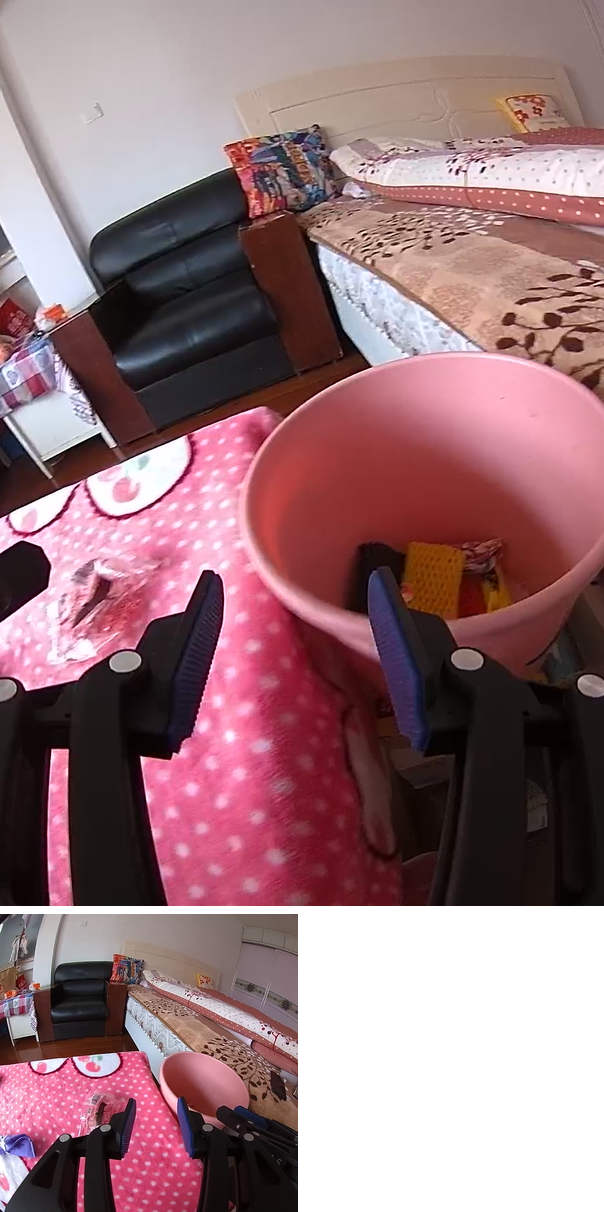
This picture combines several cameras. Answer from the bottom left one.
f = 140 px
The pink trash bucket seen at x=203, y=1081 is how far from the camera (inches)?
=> 15.9 in, roughly.
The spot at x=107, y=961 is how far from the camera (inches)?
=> 54.4 in, roughly.
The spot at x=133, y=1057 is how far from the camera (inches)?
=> 13.7 in, roughly.
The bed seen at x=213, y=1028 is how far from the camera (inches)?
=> 24.7 in, roughly.
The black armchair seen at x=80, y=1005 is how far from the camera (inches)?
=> 44.0 in, roughly.
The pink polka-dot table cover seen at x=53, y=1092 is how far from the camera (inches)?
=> 9.0 in, roughly.
